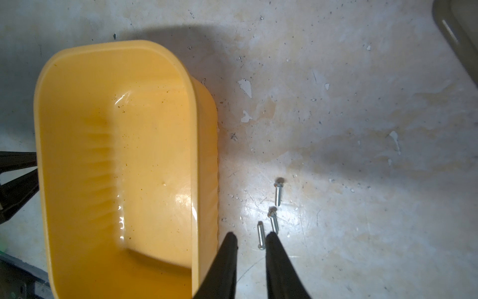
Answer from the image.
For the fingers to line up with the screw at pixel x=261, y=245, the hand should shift 0.020 m right.
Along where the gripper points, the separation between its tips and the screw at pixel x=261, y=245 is 0.051 m.
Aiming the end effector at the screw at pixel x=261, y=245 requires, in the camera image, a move down.
